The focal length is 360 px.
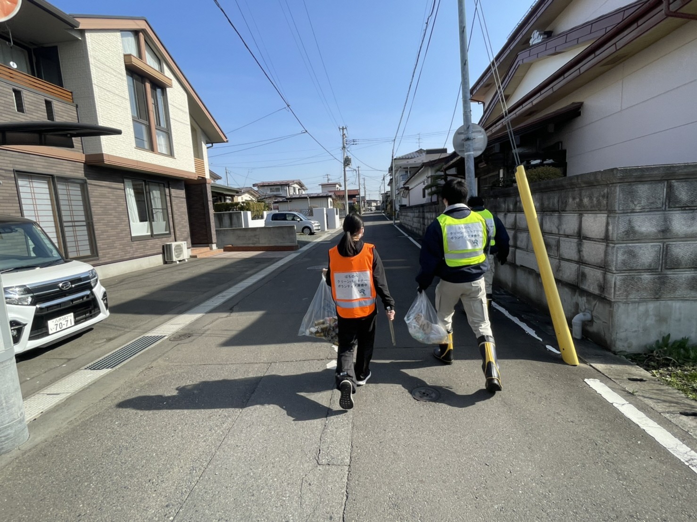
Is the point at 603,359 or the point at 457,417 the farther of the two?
the point at 603,359

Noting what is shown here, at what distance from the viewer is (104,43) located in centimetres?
976

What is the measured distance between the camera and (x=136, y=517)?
2.07m

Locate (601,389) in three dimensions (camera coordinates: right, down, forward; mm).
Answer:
(2194, 1114, 3131)

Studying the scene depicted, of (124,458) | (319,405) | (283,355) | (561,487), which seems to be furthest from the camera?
(283,355)

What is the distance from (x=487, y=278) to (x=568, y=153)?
5481 mm

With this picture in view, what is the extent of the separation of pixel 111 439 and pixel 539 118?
9951 millimetres

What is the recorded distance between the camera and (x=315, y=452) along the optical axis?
2.55 meters

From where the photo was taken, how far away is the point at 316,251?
15266 millimetres

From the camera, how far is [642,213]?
3.52 m

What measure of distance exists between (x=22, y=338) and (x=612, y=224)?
6472 millimetres

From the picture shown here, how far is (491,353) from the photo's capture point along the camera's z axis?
3195 millimetres

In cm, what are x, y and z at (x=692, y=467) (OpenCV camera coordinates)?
(211, 127, 221)

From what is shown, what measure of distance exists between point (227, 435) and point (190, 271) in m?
8.88

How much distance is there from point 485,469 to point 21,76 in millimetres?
11012

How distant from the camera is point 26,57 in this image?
9336 millimetres

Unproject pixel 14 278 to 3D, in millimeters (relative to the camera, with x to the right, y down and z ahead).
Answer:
(-3993, 206, 4320)

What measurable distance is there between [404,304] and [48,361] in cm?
502

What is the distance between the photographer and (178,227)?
43.6 feet

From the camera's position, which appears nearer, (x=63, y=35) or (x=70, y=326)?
(x=70, y=326)

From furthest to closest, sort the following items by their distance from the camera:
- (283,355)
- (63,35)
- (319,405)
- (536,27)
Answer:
1. (536,27)
2. (63,35)
3. (283,355)
4. (319,405)

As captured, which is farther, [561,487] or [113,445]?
[113,445]

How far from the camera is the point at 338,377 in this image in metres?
3.11
